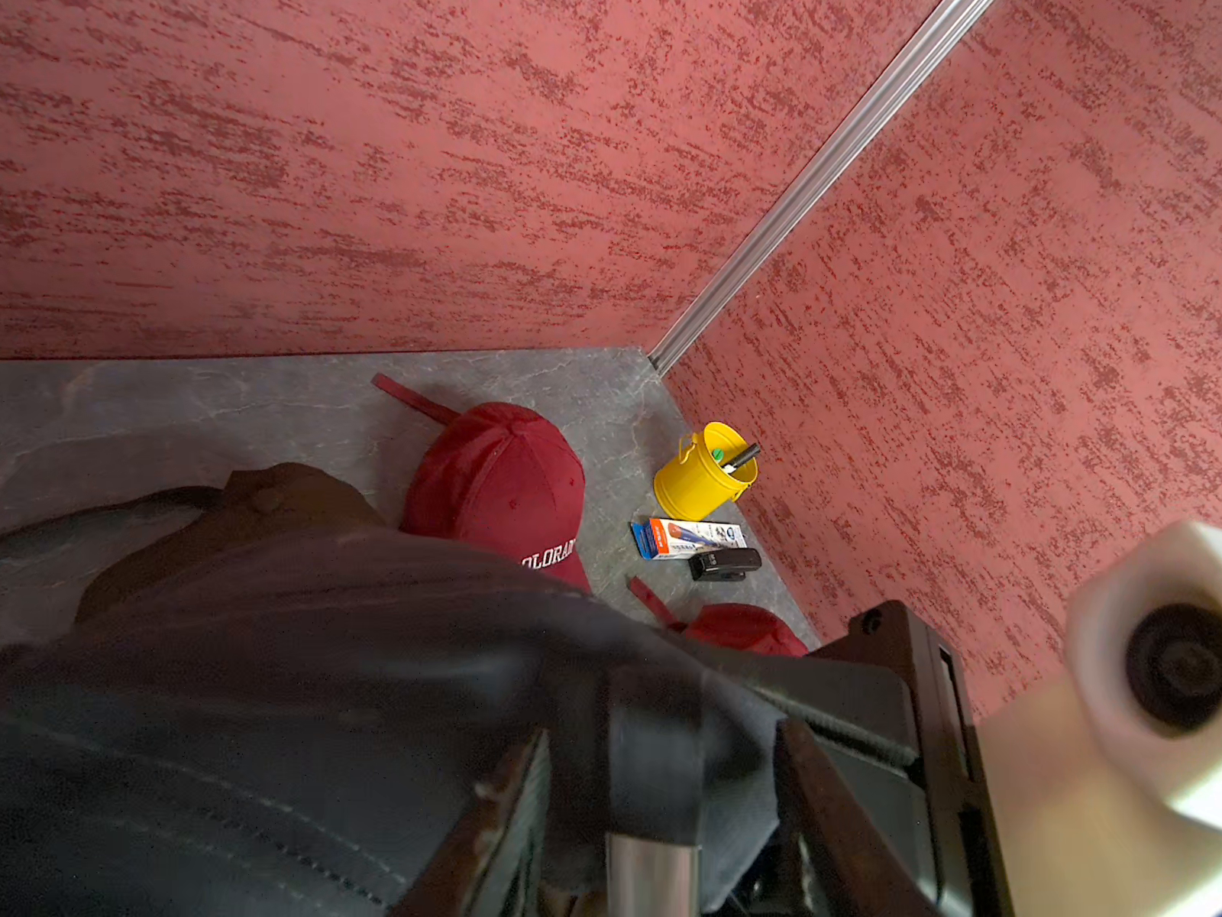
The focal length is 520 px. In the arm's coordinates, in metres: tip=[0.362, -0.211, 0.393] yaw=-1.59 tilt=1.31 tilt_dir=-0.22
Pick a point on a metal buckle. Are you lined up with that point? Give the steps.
Metal buckle: pixel (654, 874)
Going straight down, the gripper lands at: (662, 746)
Offset right in the image ≈ 0.005 m
Offset up in the image ≈ -0.016 m
Image right, in the arm's axes = (cos(yaw), sin(yaw)) = (cos(-1.59), sin(-1.59)) = (-0.019, -1.000)
Image up, in the arm's axes = (-sin(yaw), cos(yaw)) = (1.000, -0.019)
Move = offset right × image right + offset up × image up = 0.005 × (-0.019, -1.000) + (-0.016) × (1.000, -0.019) = (-0.016, -0.005) m
Target = tip + move = (0.362, -0.211) + (-0.016, -0.005) = (0.346, -0.216) m
Distance to move = √((-0.016)² + (-0.005)²) = 0.017 m
Lined up (within 0.02 m)? 0.017 < 0.02, so yes
